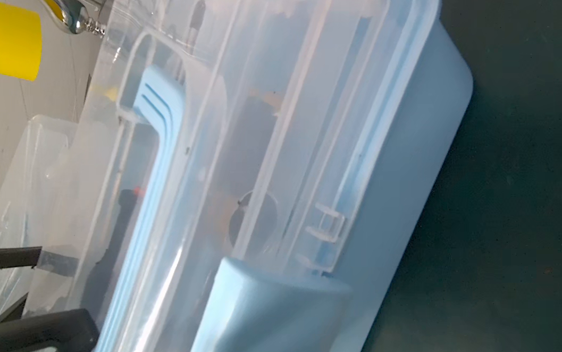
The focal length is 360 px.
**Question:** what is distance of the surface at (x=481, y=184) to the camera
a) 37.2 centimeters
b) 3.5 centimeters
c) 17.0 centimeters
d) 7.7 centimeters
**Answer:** c)

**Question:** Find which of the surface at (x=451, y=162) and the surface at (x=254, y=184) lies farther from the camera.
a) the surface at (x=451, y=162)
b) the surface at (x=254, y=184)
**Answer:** a)

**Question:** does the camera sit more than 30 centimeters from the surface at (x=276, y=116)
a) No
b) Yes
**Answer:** a)

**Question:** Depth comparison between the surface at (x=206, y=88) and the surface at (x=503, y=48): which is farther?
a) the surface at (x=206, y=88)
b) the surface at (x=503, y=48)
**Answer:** b)

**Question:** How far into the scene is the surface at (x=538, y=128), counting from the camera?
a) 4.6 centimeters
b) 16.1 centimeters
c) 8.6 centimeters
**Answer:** b)

